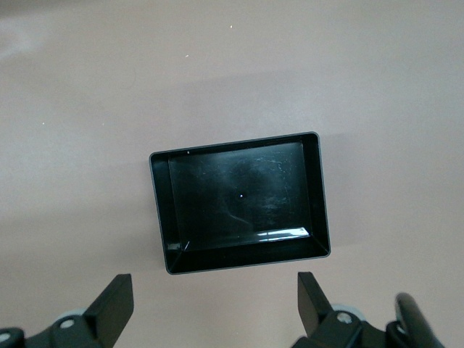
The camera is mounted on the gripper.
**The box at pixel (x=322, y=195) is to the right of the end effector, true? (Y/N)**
Y

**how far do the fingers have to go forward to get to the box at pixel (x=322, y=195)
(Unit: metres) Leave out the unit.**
0.386

